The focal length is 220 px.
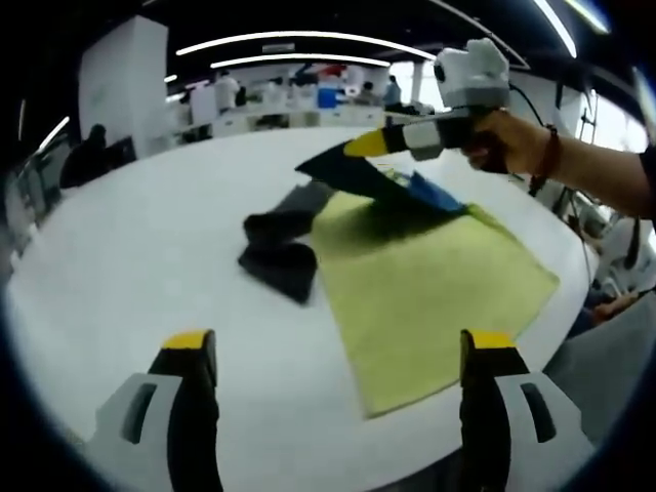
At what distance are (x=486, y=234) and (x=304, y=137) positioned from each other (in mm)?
734

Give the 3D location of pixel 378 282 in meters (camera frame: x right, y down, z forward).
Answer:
(0.048, 0.046, 0.237)

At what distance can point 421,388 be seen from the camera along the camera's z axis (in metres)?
0.142

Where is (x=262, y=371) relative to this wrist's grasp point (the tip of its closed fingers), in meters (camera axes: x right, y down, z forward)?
(-0.059, 0.060, 0.029)

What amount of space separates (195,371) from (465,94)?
0.257 metres

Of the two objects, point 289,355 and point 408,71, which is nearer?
point 289,355

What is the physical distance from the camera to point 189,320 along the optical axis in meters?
0.180

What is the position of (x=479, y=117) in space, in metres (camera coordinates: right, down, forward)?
(0.129, -0.111, 0.141)

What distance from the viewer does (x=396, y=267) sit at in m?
0.255

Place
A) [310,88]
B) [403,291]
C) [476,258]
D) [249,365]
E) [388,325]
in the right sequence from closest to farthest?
[249,365] < [388,325] < [403,291] < [476,258] < [310,88]

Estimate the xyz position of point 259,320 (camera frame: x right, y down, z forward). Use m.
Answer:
(-0.074, 0.077, 0.193)

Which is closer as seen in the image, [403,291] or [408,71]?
[403,291]

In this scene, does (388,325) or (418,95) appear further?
(418,95)

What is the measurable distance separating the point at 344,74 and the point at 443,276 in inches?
263.88

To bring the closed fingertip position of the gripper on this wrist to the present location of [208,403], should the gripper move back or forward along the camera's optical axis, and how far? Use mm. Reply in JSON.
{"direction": "back", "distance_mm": 70}

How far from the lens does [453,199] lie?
40.9 centimetres

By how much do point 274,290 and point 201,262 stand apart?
0.116 meters

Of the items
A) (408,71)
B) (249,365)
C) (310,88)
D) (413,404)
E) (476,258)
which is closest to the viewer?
(413,404)

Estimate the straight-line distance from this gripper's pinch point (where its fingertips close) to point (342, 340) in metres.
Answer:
0.070

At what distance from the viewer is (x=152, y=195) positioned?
411 millimetres

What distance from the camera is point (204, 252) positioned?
262mm

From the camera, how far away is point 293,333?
0.607 feet

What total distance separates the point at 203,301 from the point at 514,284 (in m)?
0.403

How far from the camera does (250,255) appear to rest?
0.246m

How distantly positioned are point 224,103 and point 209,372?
177.35 inches

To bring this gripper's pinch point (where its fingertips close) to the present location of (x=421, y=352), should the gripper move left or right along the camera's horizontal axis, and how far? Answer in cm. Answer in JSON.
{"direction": "right", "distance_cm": 8.1}

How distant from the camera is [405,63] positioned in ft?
14.517
